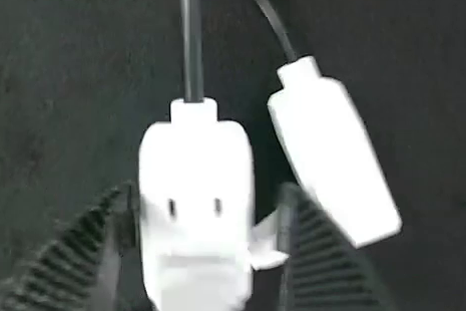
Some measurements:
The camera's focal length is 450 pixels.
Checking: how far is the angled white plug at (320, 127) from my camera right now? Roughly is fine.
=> ~12 cm
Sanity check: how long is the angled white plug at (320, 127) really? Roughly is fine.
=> ~5 cm
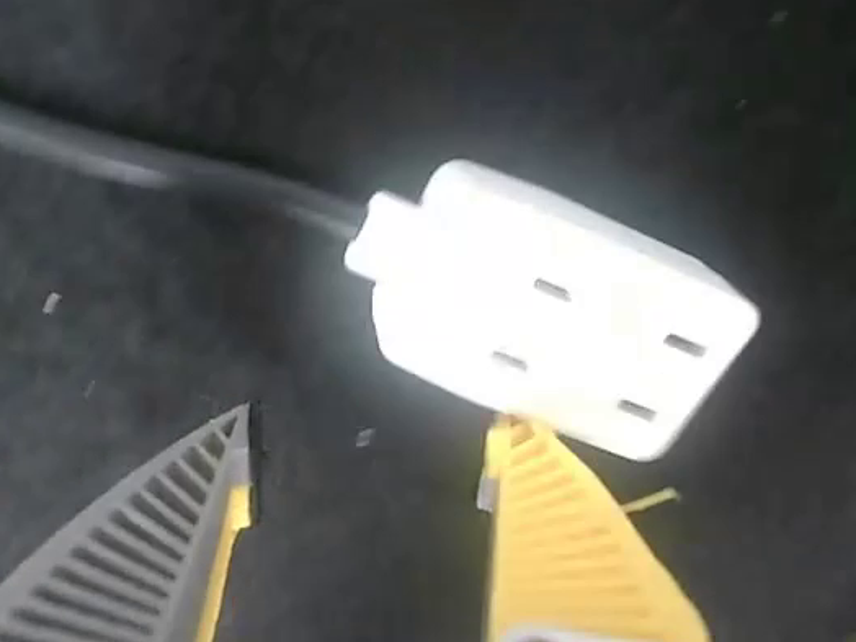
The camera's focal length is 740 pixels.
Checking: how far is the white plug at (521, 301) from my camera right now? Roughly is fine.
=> ~11 cm
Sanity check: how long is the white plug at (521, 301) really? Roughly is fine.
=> ~6 cm
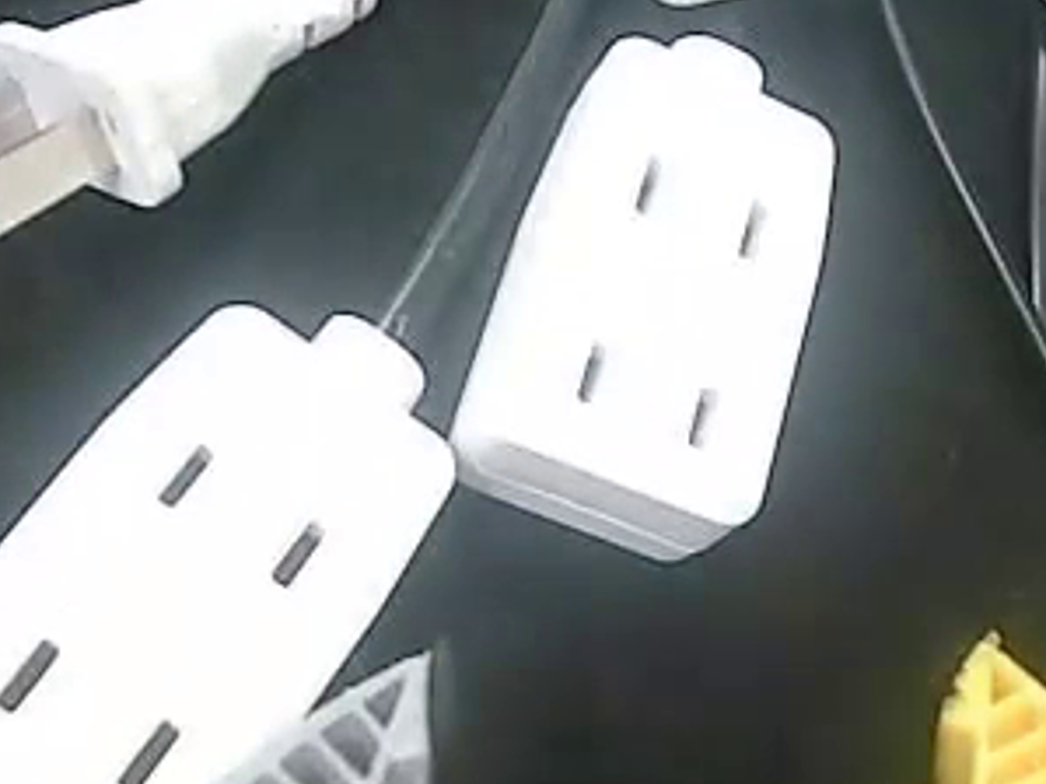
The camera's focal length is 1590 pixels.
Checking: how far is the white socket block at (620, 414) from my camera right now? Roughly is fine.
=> ~15 cm
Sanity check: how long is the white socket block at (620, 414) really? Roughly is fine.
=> ~6 cm
